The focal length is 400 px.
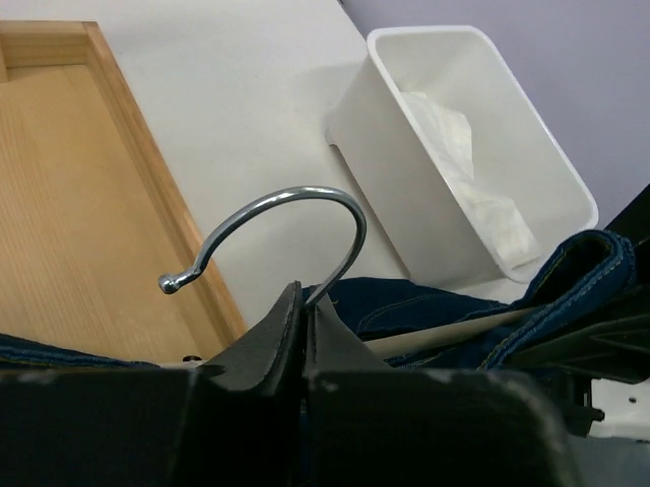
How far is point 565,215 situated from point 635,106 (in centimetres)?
17.6

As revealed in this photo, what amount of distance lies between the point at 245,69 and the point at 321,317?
22.44 inches

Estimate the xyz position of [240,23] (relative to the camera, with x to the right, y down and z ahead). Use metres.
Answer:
(-0.129, -0.350, 0.618)

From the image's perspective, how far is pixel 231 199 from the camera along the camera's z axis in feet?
1.64

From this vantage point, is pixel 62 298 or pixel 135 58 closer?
pixel 62 298

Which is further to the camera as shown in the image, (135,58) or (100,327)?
(135,58)

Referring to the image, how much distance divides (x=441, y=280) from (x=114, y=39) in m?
0.52

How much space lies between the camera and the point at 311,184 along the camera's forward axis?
0.57 metres

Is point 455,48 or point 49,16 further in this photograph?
point 455,48

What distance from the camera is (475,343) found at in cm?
18.2

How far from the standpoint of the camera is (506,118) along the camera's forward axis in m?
0.63

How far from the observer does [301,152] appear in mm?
580

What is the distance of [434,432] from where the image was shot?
3.1cm

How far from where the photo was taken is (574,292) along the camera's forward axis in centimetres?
16.6

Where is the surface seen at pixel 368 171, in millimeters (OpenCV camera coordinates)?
(64, -107, 560)

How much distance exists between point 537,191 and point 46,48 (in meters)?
0.68

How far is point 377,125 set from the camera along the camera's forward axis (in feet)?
1.66

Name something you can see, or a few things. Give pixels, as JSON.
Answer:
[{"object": "hanger", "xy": [305, 190]}]
